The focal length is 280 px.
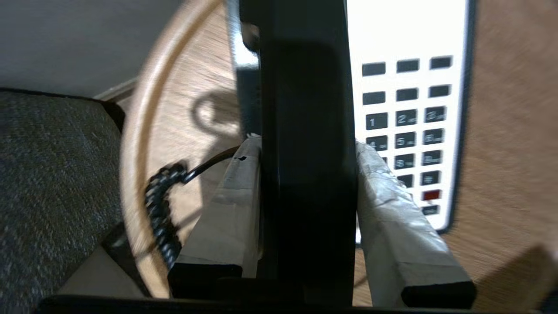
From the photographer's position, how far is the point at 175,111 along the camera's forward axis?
22.4 centimetres

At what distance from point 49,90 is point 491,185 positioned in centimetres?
66.3

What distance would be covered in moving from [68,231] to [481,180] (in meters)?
0.496

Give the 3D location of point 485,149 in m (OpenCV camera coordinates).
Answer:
(0.188, -0.007, 0.263)

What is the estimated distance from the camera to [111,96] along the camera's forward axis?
0.681 metres

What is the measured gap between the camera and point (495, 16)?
243mm

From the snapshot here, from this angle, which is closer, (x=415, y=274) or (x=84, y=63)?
(x=415, y=274)

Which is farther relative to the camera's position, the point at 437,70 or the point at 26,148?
the point at 26,148

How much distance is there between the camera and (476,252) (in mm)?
278

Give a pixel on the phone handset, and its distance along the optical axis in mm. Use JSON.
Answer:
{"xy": [305, 131], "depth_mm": 98}

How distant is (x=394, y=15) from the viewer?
182 millimetres

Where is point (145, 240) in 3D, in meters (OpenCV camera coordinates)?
(-0.111, 0.067, 0.228)

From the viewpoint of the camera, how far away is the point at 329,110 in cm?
9.8

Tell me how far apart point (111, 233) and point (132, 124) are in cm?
38.2

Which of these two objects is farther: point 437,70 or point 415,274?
point 437,70

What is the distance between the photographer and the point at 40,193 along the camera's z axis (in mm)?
362

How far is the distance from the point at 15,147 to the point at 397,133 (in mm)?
456

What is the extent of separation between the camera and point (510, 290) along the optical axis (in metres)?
0.285
